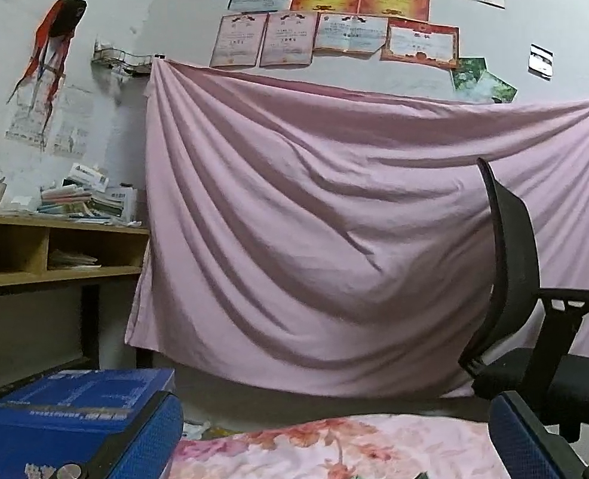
Question: Looking at this photo, what's the depth of the blue cardboard box at (66, 430)?
Answer: Around 181 mm

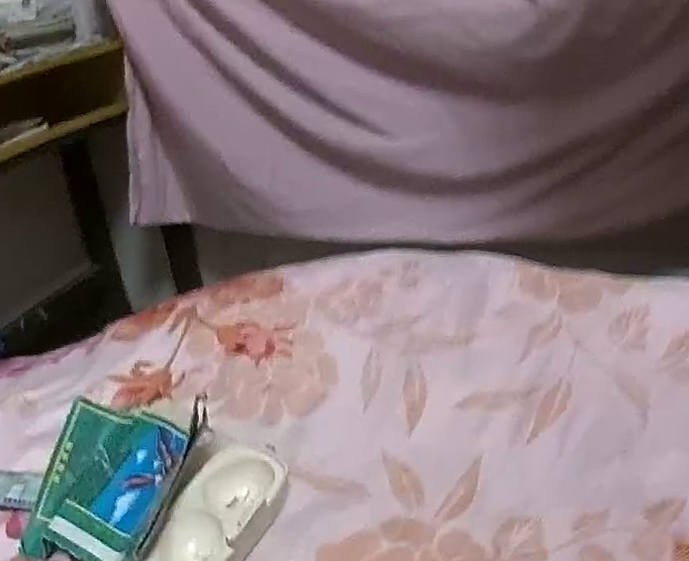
Question: Looking at this photo, what's the depth of the pink floral cloth at (555, 402)?
Answer: Around 208 mm

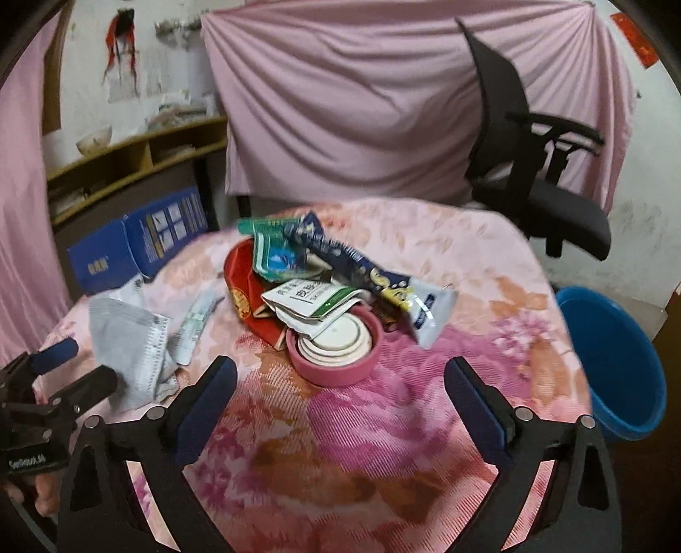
Question: Looking at this photo, what's the depth of the surface at (461, 310)?
Answer: Around 192 mm

